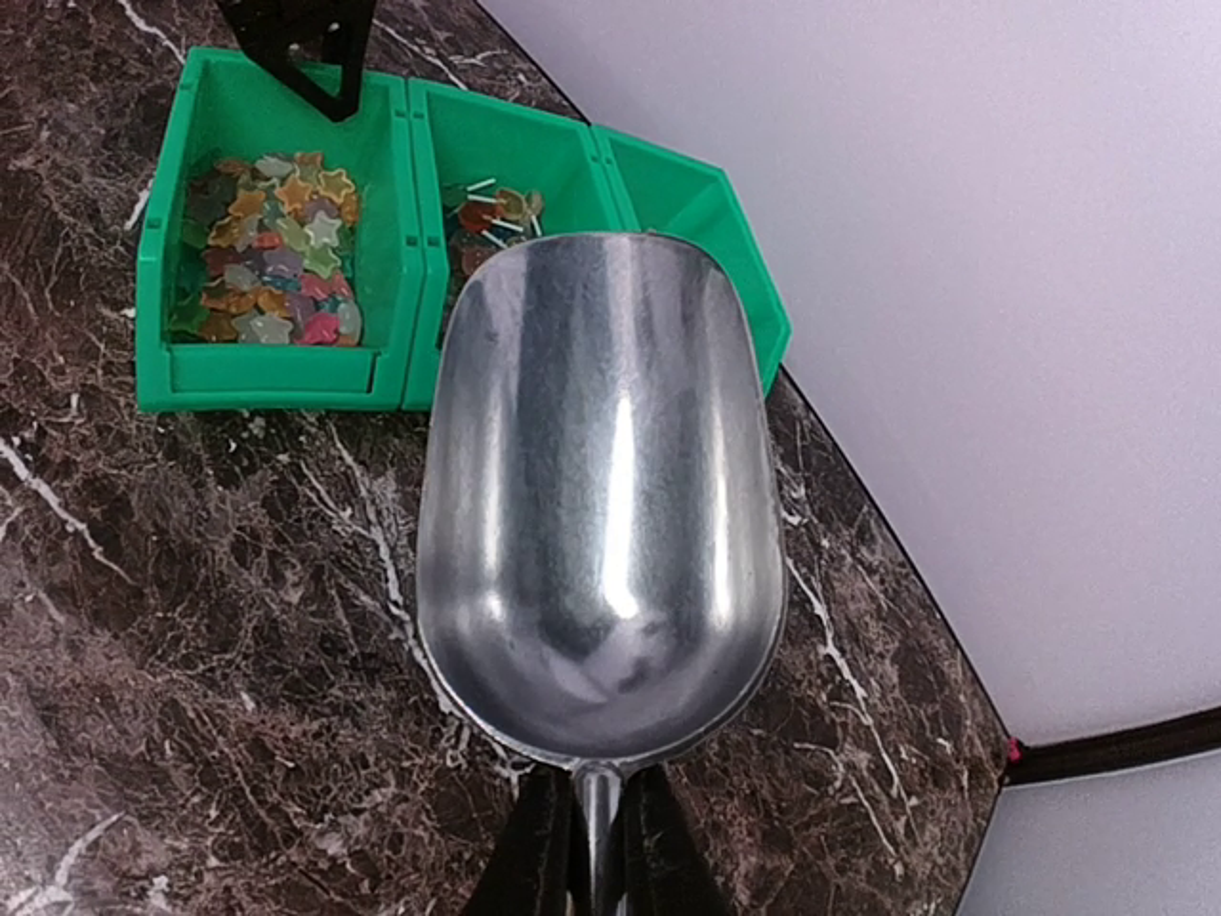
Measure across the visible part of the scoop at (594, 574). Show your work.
Real span ≈ 5.3 cm
Edges: (418, 583), (780, 565)
Span in pixels = √((780 − 418)² + (583 − 565)²) = 362 px
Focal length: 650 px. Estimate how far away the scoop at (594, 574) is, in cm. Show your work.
Distance = focal length × real span ÷ span in pixels = 650 × 5.3 ÷ 362 = 9.5 cm
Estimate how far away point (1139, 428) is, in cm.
37.1
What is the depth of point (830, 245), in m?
0.472
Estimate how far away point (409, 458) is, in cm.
31.7
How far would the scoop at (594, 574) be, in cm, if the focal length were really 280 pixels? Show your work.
Distance = focal length × real span ÷ span in pixels = 280 × 5.3 ÷ 362 = 4.1 cm
